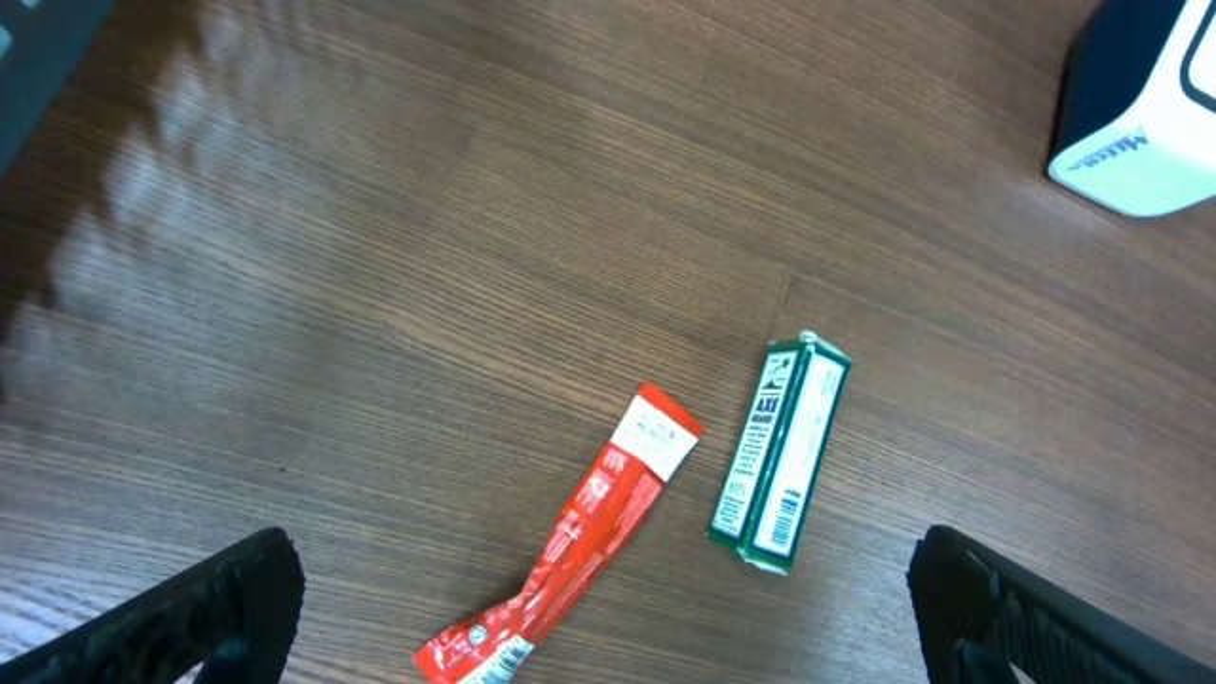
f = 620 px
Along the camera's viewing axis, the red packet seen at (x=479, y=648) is 23.8 centimeters out.
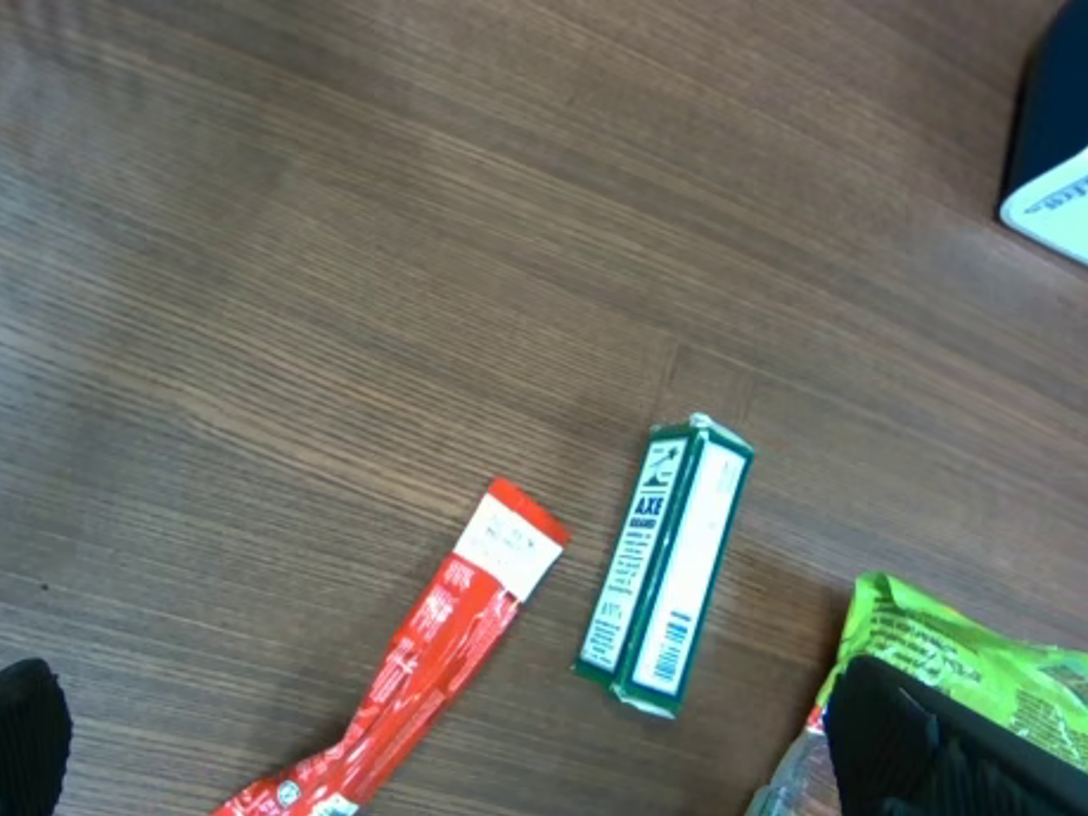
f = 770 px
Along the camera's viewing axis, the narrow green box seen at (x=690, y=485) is 26.2 centimeters out.
